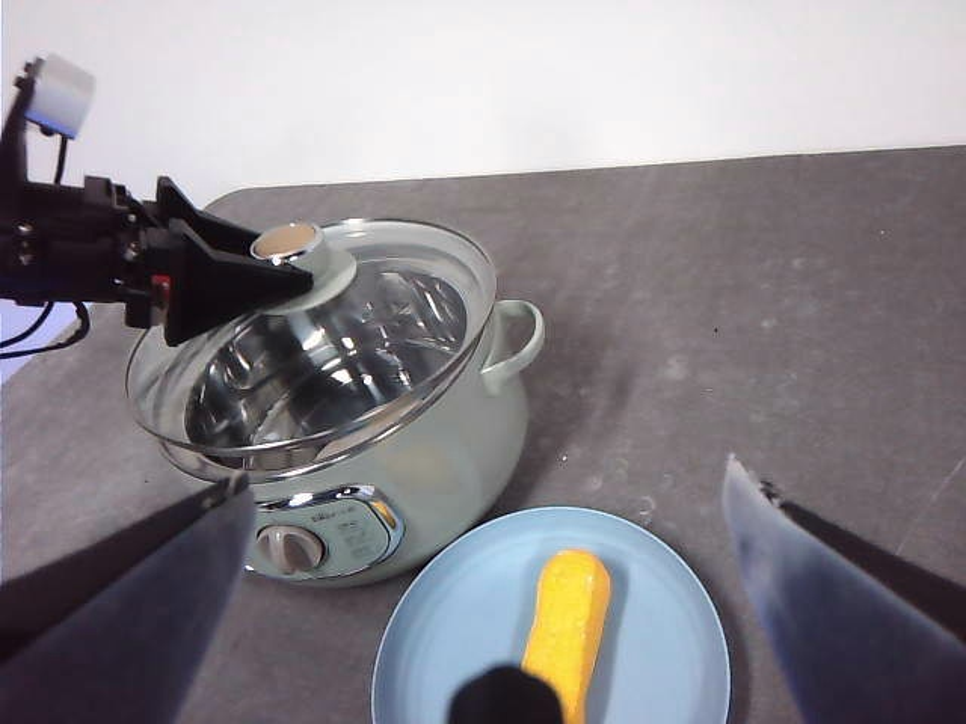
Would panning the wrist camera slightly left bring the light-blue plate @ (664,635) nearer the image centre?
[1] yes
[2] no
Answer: [2]
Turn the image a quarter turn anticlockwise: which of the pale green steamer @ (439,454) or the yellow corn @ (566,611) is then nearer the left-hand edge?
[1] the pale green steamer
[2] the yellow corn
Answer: [1]
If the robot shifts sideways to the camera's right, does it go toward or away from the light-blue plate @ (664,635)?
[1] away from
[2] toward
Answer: [2]
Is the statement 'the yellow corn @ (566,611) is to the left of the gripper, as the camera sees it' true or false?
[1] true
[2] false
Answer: [2]
